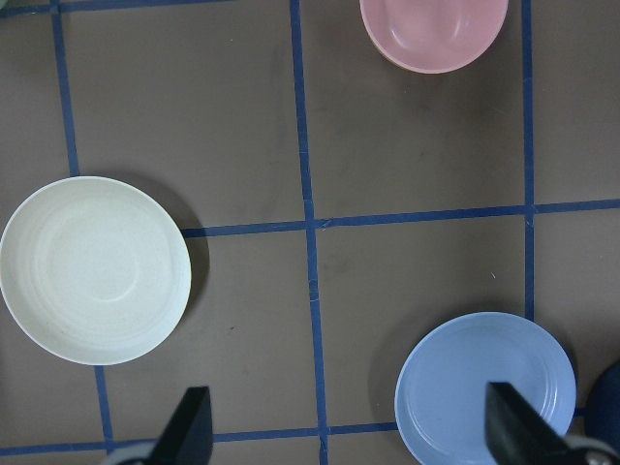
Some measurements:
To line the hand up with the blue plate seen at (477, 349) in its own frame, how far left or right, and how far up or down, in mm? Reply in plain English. The in-plane displacement from the gripper axis to the blue plate seen at (477, 349) amounts to 172 mm right and 105 mm down.
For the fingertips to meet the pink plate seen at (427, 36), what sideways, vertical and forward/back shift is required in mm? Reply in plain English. Move 105 mm right, 231 mm up and 320 mm forward.
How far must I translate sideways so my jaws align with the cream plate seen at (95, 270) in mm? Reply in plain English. Estimate: 249 mm left.
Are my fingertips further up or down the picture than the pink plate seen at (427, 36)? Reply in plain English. The fingertips are further down in the picture.
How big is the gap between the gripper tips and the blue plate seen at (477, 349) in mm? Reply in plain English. I'd put it at 390 mm.
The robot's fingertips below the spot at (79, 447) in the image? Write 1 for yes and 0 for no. 0.
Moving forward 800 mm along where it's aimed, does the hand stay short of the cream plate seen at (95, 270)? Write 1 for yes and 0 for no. 0
